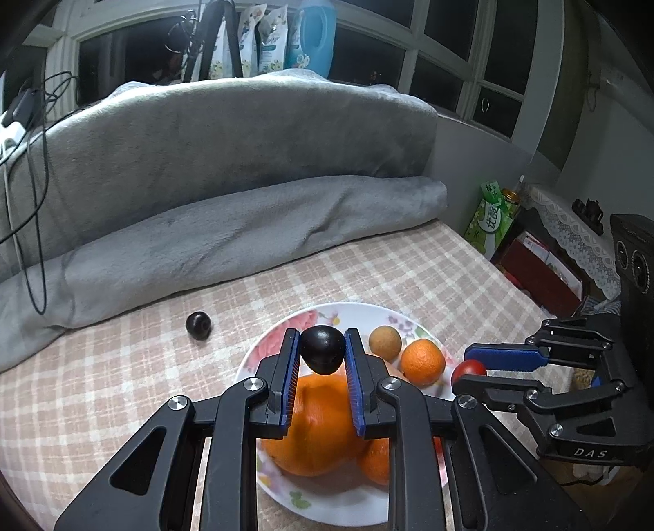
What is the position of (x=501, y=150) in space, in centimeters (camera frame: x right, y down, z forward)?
(52.6, -35.0, 52.7)

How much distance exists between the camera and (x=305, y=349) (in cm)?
11.2

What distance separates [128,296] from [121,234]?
6.3cm

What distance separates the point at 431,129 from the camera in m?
0.336

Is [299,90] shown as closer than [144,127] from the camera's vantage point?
No

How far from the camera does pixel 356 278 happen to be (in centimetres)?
29.0

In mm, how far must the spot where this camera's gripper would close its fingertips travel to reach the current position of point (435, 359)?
95

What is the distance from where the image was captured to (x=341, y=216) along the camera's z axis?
31.4cm

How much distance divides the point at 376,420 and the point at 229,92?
26.7 centimetres

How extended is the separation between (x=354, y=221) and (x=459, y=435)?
29.1cm

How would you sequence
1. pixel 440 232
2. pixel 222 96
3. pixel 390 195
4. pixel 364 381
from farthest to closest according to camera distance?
pixel 440 232, pixel 390 195, pixel 222 96, pixel 364 381

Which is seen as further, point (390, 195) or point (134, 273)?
point (390, 195)

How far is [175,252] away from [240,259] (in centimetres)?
7.1

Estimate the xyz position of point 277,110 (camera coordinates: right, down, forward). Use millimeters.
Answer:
(-46, -167, 221)

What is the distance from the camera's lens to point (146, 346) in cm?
18.6

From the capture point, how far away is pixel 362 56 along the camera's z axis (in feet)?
2.903

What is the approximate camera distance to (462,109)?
1384 millimetres

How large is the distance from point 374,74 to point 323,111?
1.151 meters

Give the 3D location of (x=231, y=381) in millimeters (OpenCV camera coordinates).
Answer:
(-75, 92, 184)

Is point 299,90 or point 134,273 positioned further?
point 299,90

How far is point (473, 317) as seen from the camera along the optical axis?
26.5cm

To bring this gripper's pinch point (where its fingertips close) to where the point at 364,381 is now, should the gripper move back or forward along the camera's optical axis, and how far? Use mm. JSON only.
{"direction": "back", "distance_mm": 49}

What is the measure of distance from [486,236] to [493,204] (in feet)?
0.337

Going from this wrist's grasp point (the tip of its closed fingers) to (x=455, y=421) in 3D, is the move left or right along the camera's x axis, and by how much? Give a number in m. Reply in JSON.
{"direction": "right", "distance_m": 0.042}

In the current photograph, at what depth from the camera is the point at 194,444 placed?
2.37 inches

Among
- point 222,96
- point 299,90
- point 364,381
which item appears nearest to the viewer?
point 364,381

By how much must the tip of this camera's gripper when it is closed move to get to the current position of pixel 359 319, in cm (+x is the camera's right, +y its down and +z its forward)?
(3.3, 0.8, 8.4)
